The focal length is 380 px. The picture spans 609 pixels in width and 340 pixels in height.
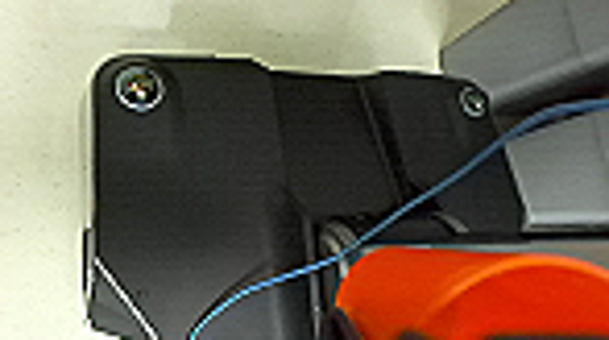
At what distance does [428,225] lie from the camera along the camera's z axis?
1.463ft

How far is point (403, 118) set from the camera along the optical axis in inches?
23.65

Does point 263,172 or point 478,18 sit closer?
point 263,172

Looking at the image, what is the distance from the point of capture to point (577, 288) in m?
0.135

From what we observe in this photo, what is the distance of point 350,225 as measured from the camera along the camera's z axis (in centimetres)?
43.6

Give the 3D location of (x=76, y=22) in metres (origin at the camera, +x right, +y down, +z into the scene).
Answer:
(-0.437, -0.283, 0.696)

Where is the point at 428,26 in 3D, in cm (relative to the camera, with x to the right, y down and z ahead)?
(32.6, -37.7, 100.2)

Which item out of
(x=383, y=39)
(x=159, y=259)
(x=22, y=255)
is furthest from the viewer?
(x=383, y=39)

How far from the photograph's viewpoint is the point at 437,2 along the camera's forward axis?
3.330 feet

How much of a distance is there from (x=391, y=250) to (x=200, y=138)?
0.345 m

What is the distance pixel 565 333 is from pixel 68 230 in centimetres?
70.9

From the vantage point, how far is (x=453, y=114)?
65.0cm

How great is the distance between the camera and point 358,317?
0.137m

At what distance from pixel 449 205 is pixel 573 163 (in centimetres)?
36.1

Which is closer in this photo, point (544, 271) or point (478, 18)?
point (544, 271)

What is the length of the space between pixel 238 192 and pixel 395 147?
26.3 cm

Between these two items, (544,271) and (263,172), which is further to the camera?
(263,172)

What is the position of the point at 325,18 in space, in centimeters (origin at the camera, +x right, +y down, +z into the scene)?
(5.0, -37.3, 92.4)

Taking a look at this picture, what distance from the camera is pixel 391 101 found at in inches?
23.63

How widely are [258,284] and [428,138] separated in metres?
0.363

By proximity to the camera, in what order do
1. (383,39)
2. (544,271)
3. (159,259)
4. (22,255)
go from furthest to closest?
(383,39), (22,255), (159,259), (544,271)

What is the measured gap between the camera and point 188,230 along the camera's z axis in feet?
1.383
